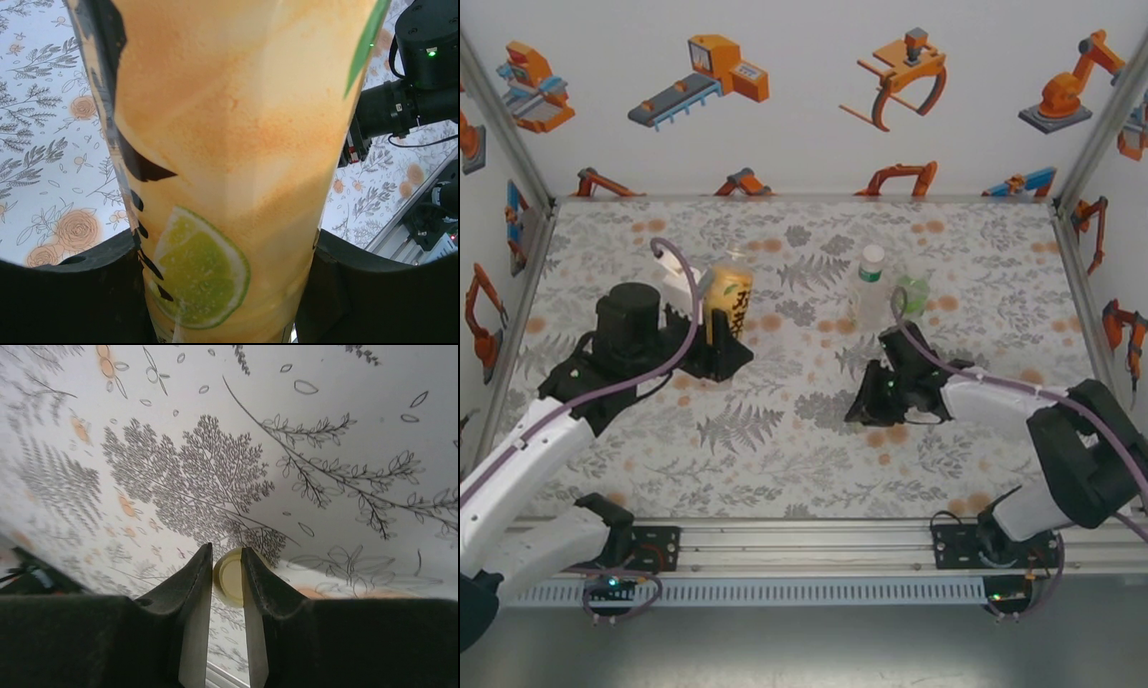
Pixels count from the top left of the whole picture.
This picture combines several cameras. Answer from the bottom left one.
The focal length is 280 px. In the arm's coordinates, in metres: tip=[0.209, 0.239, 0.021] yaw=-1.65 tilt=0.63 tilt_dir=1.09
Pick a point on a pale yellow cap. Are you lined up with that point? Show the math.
Pale yellow cap: at (229, 580)
Where the gripper would land, going straight down: (226, 551)
Error right in the picture ≈ 0.010 m
Error up in the picture ≈ -0.004 m
Picture right, in the arm's axes = (cos(yaw), sin(yaw)) = (cos(-1.65), sin(-1.65)) = (-0.079, -0.997)
Picture up, in the arm's axes = (-sin(yaw), cos(yaw)) = (0.997, -0.079)
Move = error right · picture right + error up · picture up = 0.010 · (-0.079, -0.997) + (-0.004) · (0.997, -0.079) = (-0.005, -0.010) m
New position = tip + move = (0.209, 0.239) + (-0.005, -0.010) = (0.204, 0.229) m
Distance to move = √((-0.005)² + (-0.010)²) = 0.011 m
Lined up (within 0.02 m)? 0.011 < 0.02, so yes
